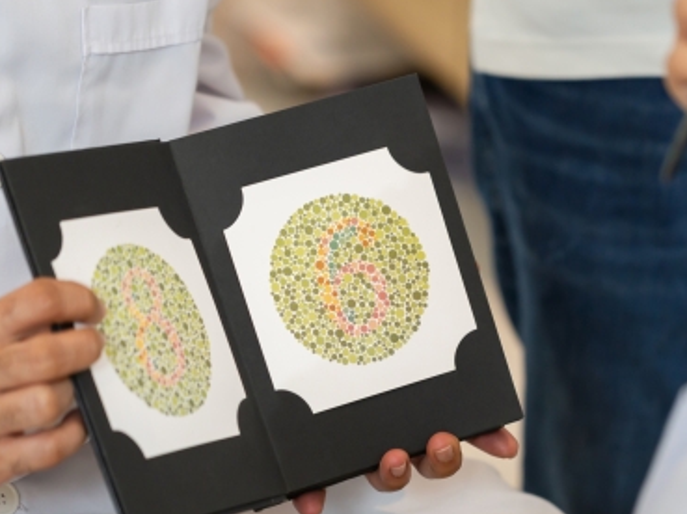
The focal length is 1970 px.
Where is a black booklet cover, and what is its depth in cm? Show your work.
Location: (267, 304)
Edges: (36, 274), (483, 297)
Size in pixels = sqrt((483 - 36)**2 + (297 - 274)**2) = 448 px
True size ~ 21.0 cm
Depth = focal length * true size / size in pixels = 1970 * 21.0 / 448 = 92.3 cm
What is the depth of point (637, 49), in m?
1.14
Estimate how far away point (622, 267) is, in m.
1.20
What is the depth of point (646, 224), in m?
1.18
